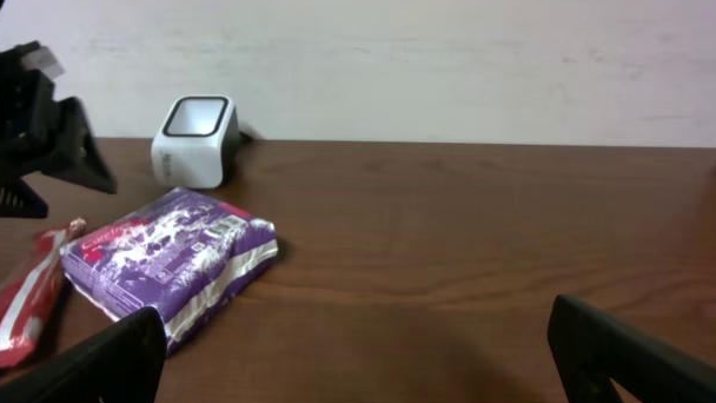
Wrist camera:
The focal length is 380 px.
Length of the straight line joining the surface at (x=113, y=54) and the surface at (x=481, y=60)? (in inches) The direct distance between the surface at (x=113, y=54) and the surface at (x=481, y=60) works out to 20.9in.
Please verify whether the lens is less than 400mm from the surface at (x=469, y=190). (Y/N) N
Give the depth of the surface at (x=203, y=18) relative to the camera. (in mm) The surface at (x=203, y=18) lies at roughly 516mm from the camera.
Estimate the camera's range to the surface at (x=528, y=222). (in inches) From where the picture was taken, the surface at (x=528, y=222) is about 16.6in away.
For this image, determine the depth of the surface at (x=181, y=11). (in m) In this image, the depth of the surface at (x=181, y=11) is roughly 0.512m.
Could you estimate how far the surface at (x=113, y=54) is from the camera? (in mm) The z-distance from the camera to the surface at (x=113, y=54) is 546mm.
